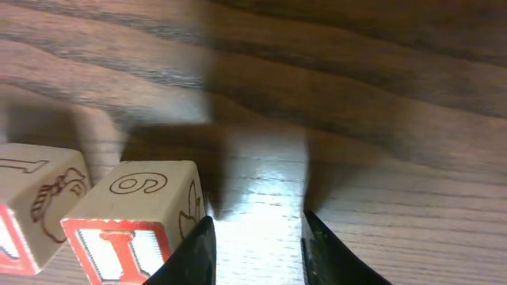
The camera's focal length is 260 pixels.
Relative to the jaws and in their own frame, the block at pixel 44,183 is 2.5in to the left, 1.1in up and 0.3in back.
